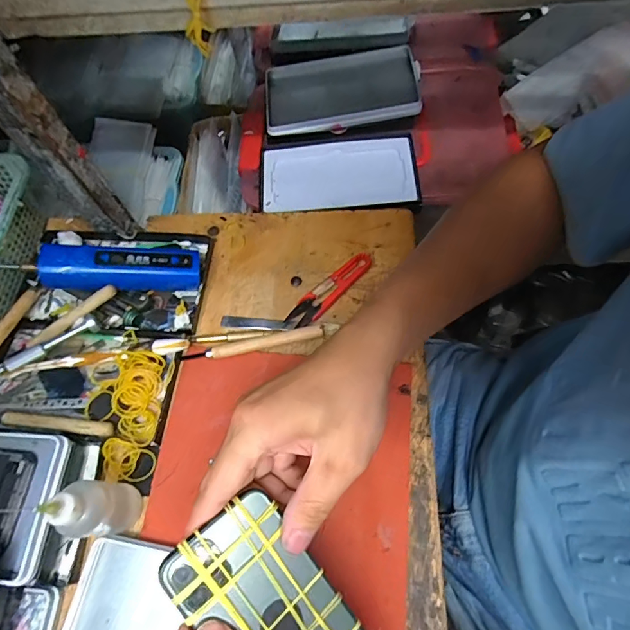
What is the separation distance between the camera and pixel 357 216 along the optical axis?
17.46 inches

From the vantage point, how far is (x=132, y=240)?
0.444 m

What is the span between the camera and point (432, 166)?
49.1 centimetres

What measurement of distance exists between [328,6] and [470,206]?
17.4cm

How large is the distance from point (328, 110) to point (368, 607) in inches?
20.70

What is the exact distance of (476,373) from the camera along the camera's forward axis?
20.61 inches

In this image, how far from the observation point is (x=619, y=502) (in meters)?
0.280

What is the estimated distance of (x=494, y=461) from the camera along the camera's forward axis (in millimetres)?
411

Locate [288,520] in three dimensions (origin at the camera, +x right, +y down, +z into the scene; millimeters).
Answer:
(-15, 118, 247)

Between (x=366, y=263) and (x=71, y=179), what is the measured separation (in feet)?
0.890

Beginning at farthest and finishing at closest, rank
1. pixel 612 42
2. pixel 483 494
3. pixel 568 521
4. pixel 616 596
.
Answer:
pixel 612 42 → pixel 483 494 → pixel 568 521 → pixel 616 596

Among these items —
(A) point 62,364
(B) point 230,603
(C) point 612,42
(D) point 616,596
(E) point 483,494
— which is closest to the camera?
(B) point 230,603

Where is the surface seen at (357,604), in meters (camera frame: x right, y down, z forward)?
(0.030, 0.206, 0.304)

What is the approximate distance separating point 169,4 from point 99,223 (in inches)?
8.76

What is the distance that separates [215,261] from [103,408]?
0.170 m

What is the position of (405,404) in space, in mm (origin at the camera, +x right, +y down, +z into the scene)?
(76, 75, 359)

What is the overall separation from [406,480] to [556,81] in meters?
0.497

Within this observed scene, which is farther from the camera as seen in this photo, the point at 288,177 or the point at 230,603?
the point at 288,177

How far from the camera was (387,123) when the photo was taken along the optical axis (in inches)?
19.58

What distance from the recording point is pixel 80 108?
26.07 inches

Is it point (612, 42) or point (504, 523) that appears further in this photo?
point (612, 42)

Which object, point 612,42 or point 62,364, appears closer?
point 62,364

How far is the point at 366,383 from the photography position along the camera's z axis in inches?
9.59
